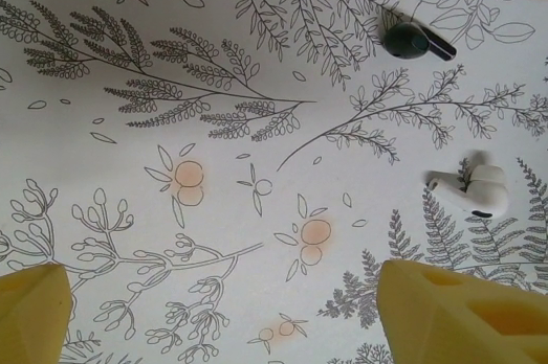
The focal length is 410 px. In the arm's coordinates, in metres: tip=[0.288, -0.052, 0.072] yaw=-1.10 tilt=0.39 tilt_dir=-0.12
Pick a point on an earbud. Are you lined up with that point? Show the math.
Earbud: at (483, 199)
Going straight down, the gripper lands at: (186, 203)
Offset right in the image ~ 0.122 m
Offset up in the image ~ -0.006 m
Image right, in the arm's axes = (cos(yaw), sin(yaw)) = (cos(-1.10), sin(-1.10)) = (0.454, -0.891)
Image up, in the arm's axes = (-sin(yaw), cos(yaw)) = (0.891, 0.454)
Move = offset right * image right + offset up * image up = 0.122 * (0.454, -0.891) + (-0.006) * (0.891, 0.454) = (0.050, -0.111) m
Target = tip + move = (0.288, -0.052) + (0.050, -0.111) = (0.338, -0.163) m
Length of the move = sqrt(0.050**2 + (-0.111)**2) = 0.122 m
Lined up (within 0.02 m)? 0.122 >= 0.02, so no
